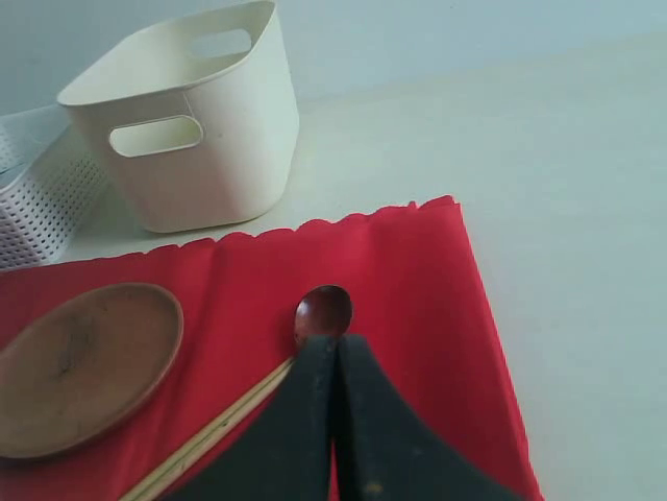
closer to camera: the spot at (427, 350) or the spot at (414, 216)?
The spot at (427, 350)
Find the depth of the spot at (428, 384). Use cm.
29.8 centimeters
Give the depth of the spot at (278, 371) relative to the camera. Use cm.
33.4 centimeters
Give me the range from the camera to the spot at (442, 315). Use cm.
33.4 centimeters
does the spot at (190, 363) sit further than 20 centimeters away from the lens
Yes
